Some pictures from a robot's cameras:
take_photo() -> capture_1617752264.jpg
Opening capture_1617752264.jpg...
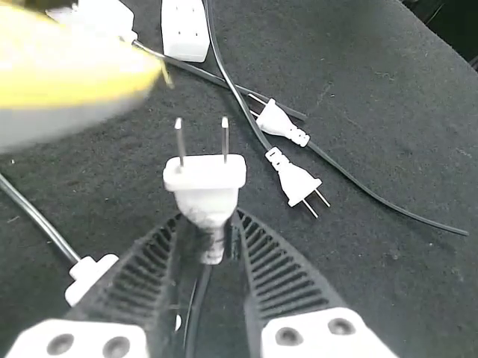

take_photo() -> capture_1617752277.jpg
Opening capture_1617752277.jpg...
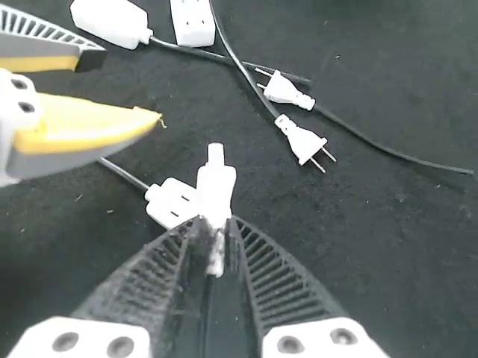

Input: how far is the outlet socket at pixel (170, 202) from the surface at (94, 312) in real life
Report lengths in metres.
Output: 0.138 metres
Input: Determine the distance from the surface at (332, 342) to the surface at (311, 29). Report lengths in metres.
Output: 0.272 metres
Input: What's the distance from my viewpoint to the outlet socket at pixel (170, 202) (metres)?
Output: 0.211 metres
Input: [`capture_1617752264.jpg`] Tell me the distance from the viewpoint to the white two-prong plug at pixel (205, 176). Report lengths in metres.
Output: 0.097 metres
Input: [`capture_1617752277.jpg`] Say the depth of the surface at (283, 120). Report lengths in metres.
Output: 0.246 metres
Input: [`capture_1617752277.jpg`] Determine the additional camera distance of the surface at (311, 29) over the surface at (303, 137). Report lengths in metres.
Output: 0.046 metres
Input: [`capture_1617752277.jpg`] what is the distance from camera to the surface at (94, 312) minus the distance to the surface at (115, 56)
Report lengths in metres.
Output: -0.182 metres
